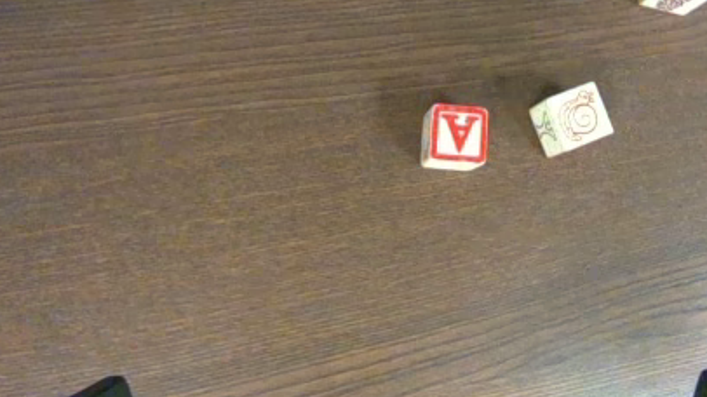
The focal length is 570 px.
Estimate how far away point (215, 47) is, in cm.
30.9
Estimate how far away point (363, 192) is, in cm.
31.6
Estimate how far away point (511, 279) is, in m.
0.326
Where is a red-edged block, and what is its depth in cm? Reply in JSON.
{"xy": [457, 124], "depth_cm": 29.4}
